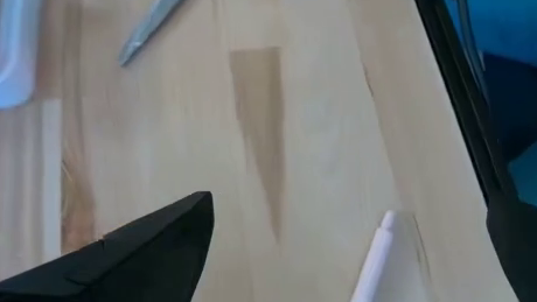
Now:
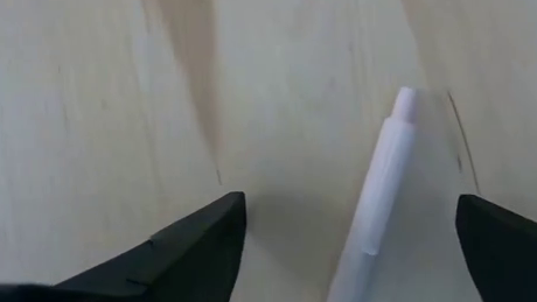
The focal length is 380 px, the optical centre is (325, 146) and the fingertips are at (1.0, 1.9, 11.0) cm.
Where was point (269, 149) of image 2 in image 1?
[309, 245]
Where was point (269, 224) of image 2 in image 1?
[303, 290]
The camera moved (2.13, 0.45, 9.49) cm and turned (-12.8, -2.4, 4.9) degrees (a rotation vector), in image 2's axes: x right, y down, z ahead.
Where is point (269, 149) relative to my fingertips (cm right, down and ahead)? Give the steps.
In image 1: (309, 245)
Lens distortion: small
Without the rotation = (309, 245) rotated by (12.8, 2.4, -4.9) degrees = (330, 158)
Shift in x = 330 − 269 = 61 px
Pixels from centre = 330 − 325 = 5 px
Depth = (focal length × move right − pixels from centre × move ahead) / shift = (380 × 2.13 − 5 × 9.49) / 61 = (809.4 − 47.45) / 61 = 761.95 / 61 = 12.5 cm
Right of the camera = (x − centre x) × depth / focal length = (269 − 325) × 12.5 / 380 = -1.8 cm
Down from the camera = (y − centre y) × depth / focal length = (149 − 146) × 12.5 / 380 = 0.1 cm
Offset = (right, down, depth) − fingertips = (-1.8, 0.1, 12.5) − (1.0, 1.9, 11.0) = (-2.8, -1.8, 1.5) cm
If I closed now, would that point be between the fingertips? no
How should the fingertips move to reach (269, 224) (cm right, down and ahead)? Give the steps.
In image 1: (303, 290)
Lens distortion: small
Without the rotation = (303, 290) rotated by (12.8, 2.4, -4.9) degrees = (328, 200)
Shift in x = 328 − 269 = 59 px
Pixels from centre = 328 − 325 = 3 px
Depth = (focal length × move right − pixels from centre × move ahead) / shift = (380 × 2.13 − 3 × 9.49) / 59 = (809.4 − 28.47) / 59 = 780.93 / 59 = 13.2 cm
Right of the camera = (x − centre x) × depth / focal length = (269 − 325) × 13.2 / 380 = -1.9 cm
Down from the camera = (y − centre y) × depth / focal length = (224 − 146) × 13.2 / 380 = 2.7 cm
Offset = (right, down, depth) − fingertips = (-1.9, 2.7, 13.2) − (1.0, 1.9, 11.0) = (-2.9, 0.8, 2.2) cm
If I closed now, would that point be between the fingertips? no
